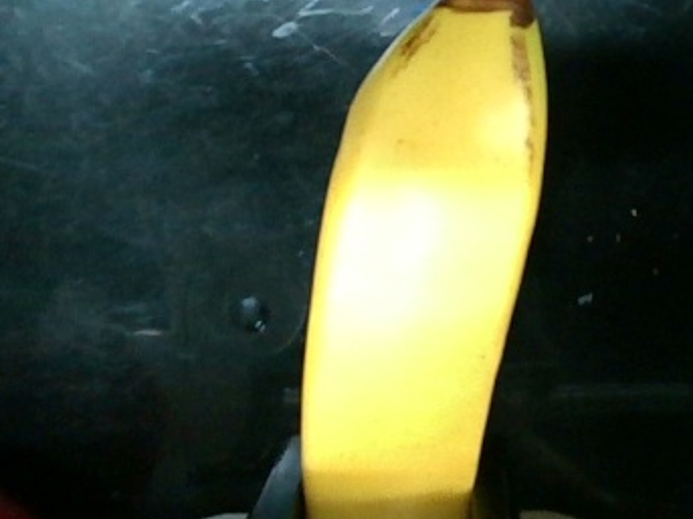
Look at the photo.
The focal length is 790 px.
is the spot at (79,479) more distant from the lens than the spot at (358,198) Yes.
Please report the distance between the lens and the spot at (498,269). (in mm) Roughly is fine. Digits only. 123
Camera distance of the spot at (483,93) (mm)? Roughly is fine. Digits only. 119
